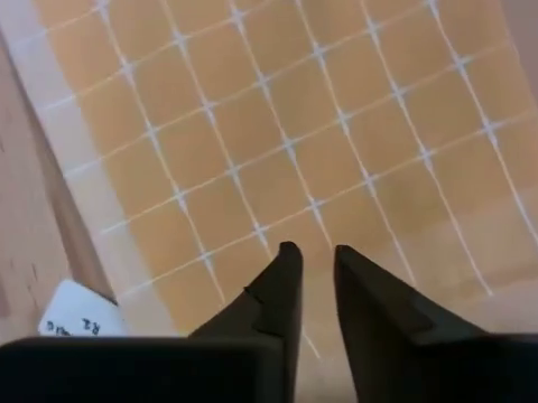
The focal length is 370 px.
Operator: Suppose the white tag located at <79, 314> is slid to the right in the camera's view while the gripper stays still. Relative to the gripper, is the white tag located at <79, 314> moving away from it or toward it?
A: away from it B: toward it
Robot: B: toward it
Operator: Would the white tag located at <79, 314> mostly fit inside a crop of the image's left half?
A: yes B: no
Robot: A: yes
